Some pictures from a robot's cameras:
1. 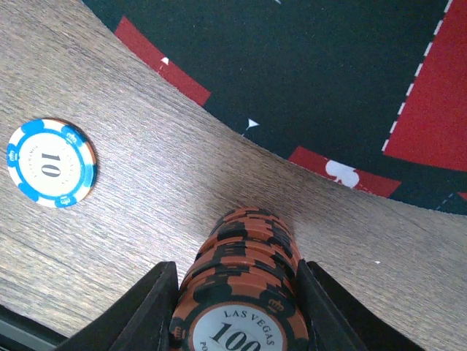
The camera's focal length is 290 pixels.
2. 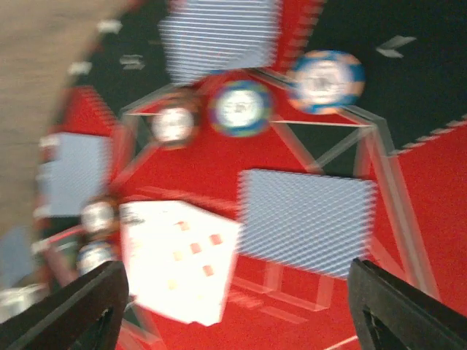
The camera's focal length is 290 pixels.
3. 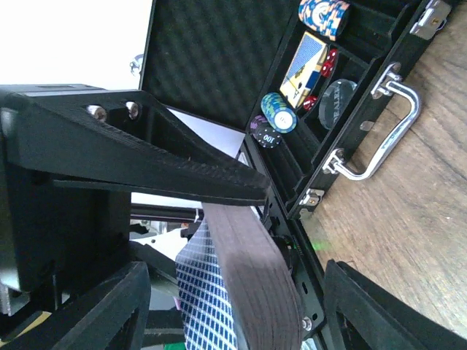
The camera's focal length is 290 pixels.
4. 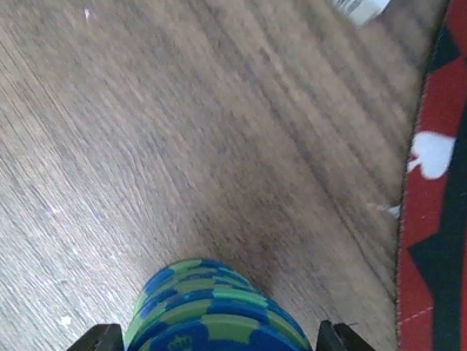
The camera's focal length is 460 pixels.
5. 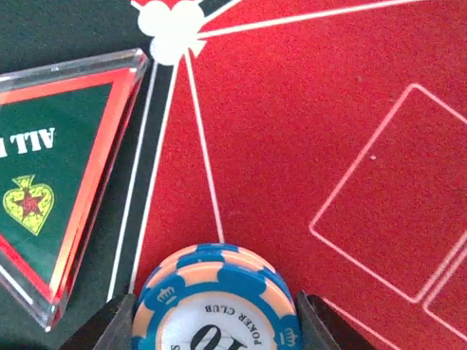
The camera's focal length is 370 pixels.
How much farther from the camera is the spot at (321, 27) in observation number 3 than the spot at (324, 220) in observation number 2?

6.5 inches

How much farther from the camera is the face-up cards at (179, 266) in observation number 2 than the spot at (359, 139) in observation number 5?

5.6 inches

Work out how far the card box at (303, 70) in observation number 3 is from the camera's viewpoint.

roughly 15.5 inches

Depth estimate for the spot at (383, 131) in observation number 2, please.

roughly 6.7 inches

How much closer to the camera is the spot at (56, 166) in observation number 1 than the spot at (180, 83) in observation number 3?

14.1 inches

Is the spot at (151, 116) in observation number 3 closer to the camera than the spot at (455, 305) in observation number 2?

yes

